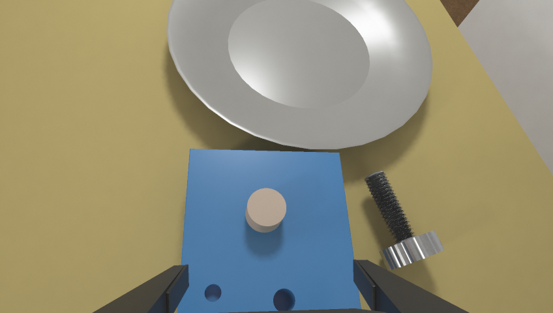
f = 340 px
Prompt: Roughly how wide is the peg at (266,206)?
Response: 2.2 cm

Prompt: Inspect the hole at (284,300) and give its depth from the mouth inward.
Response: 1.3 cm

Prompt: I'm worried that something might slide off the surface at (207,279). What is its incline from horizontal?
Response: 0°

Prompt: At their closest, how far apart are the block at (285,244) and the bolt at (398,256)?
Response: 2.2 cm

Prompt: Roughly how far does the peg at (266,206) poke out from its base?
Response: 1.5 cm

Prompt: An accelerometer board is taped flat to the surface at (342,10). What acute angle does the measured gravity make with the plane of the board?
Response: 71°

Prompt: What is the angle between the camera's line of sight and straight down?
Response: 27°

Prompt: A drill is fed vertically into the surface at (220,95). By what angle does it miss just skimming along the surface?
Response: 62°

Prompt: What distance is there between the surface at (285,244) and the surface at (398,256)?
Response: 7.2 cm

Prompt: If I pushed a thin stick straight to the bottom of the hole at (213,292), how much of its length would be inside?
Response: 0.6 cm

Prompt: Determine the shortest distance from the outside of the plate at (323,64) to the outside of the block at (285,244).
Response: 0.7 cm

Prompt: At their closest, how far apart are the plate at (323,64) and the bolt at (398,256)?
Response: 2.3 cm

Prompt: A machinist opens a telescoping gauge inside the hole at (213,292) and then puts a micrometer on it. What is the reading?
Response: 0.9 cm

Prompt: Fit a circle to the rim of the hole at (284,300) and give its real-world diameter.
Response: 1.2 cm

